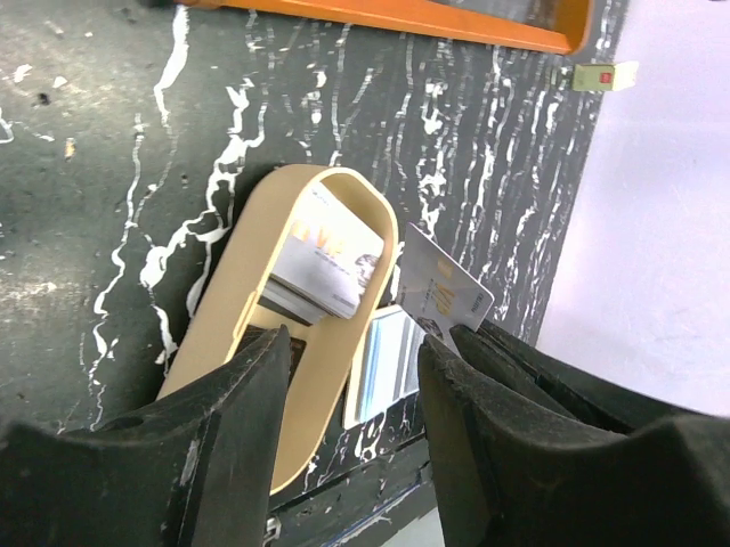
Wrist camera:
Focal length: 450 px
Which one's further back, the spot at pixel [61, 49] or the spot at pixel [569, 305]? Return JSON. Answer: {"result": "spot at pixel [569, 305]"}
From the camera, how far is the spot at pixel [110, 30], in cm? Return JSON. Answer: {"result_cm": 17.6}
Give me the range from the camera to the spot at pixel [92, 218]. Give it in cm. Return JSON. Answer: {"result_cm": 18.9}
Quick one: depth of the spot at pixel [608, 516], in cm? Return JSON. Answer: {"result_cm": 4.1}
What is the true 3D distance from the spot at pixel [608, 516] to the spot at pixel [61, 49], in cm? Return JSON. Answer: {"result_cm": 21.2}
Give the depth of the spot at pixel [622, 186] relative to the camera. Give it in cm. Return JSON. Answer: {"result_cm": 77.9}
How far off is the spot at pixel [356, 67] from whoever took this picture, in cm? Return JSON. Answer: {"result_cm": 28.7}
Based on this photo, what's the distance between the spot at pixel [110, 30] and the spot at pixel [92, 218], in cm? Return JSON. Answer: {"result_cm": 7.6}
